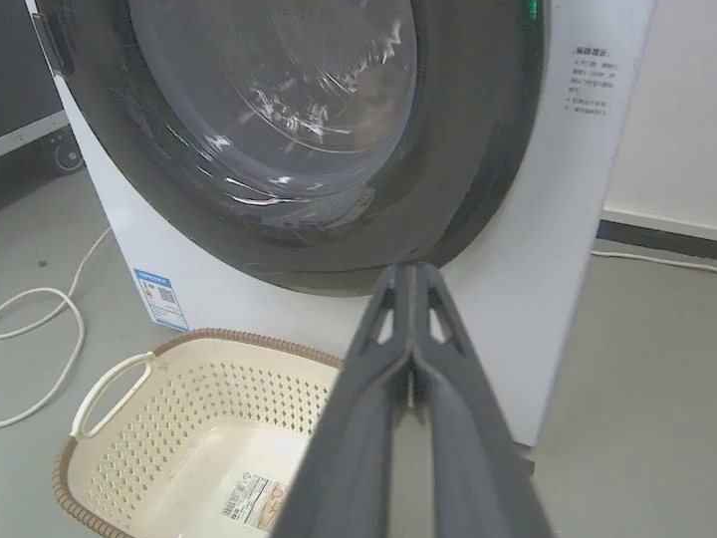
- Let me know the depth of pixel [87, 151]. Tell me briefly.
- Looks like 62.5 cm.
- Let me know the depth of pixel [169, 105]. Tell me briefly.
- Looks like 52.5 cm.
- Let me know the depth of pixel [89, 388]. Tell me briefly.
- Looks like 75.8 cm.
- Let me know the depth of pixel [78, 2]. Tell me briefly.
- Looks like 46.6 cm.
